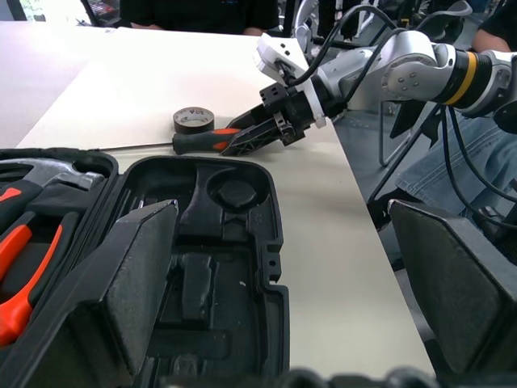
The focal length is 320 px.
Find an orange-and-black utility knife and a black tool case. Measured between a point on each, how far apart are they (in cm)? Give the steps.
Orange-and-black utility knife: pixel (17, 309), depth ≈ 19.5 cm
Black tool case: pixel (105, 327), depth ≈ 5.9 cm
Gap across the image ≈ 12.9 cm
Depth gap = 19.5 - 5.9 = 13.6 cm
Straight-line distance = √(gap across the image² + depth gap²) = √(12.9² + 13.6²) = 18.7 cm
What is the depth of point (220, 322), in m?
0.222
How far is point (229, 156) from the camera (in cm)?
37.1
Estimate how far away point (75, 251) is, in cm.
22.8
